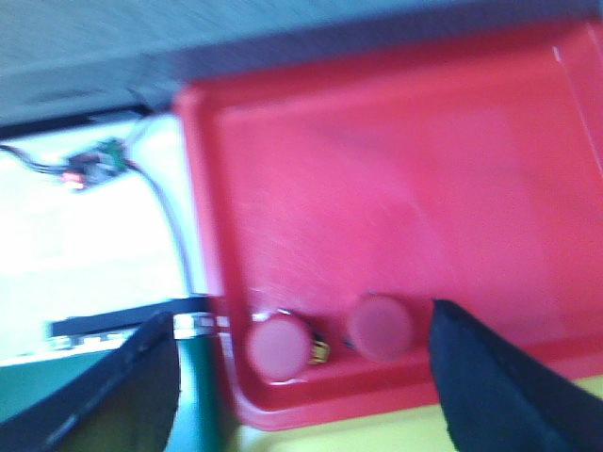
**Which way should the camera pan to push the red tray seen at 415,174 further from the centre of the view, right or left?**
left

**A stop to keep the red-capped push button seen at 380,322 from being shoved away by the gripper should go on which side of the red-capped push button seen at 380,322, left or right, in the camera's view?**
right

